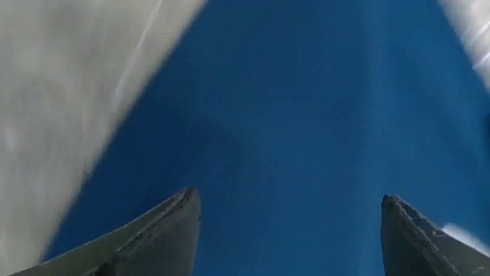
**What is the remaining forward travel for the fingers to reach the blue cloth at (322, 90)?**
About 114 mm.

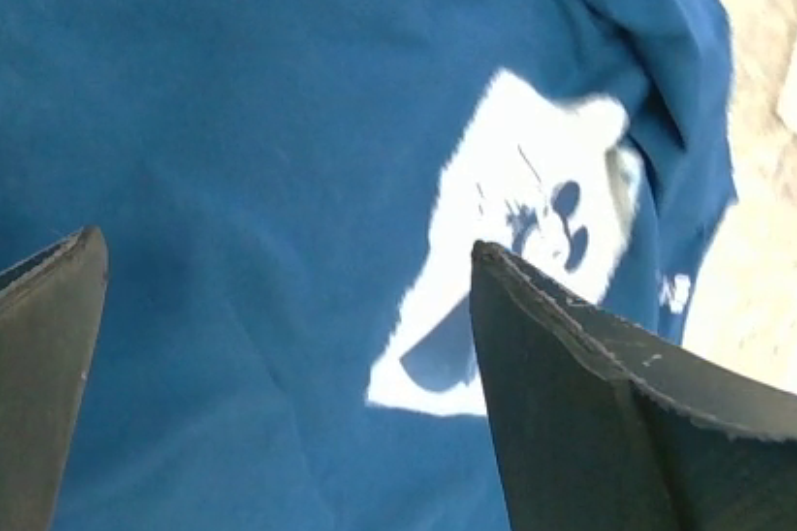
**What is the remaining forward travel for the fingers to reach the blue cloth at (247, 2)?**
About 121 mm.

